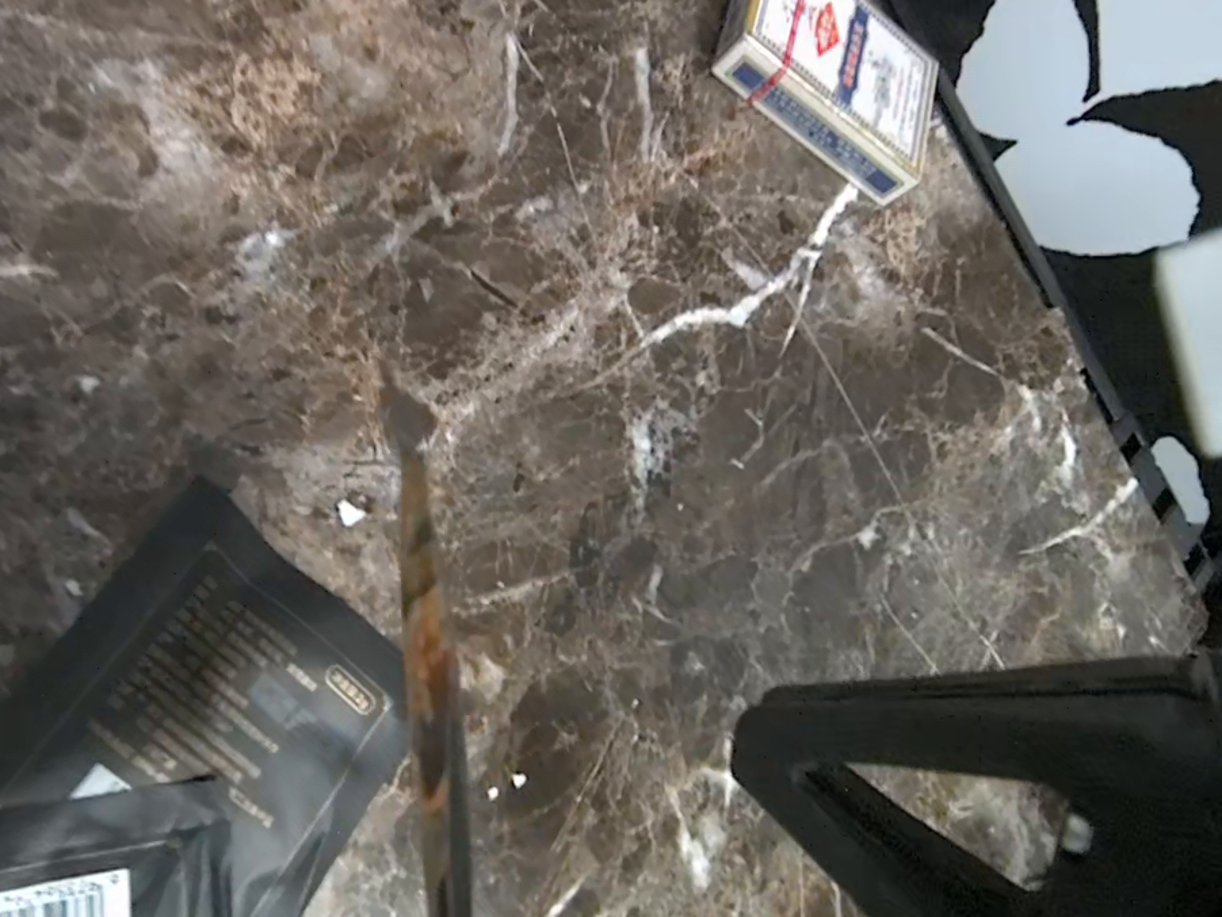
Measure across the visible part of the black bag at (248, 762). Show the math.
Real span ≈ 7.7 cm
Endpoints: (59, 643), (353, 829)
Apparent span = sqrt((353 - 59)^2 + (829 - 643)^2) = 348 px
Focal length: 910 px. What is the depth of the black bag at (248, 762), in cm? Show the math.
Depth = focal length * real span / apparent span = 910 * 7.7 / 348 = 20.1 cm
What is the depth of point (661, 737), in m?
0.26
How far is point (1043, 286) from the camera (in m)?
0.43
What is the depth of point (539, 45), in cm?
29.7
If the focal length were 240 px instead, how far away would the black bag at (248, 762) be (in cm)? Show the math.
Depth = focal length * real span / apparent span = 240 * 7.7 / 348 = 5.3 cm
